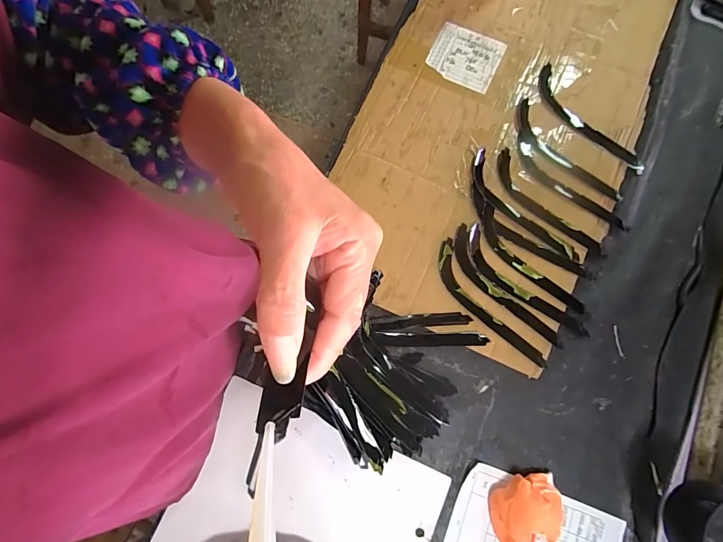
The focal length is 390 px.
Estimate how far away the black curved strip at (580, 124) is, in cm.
59.3
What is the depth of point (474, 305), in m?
0.534
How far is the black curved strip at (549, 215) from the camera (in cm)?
57.1
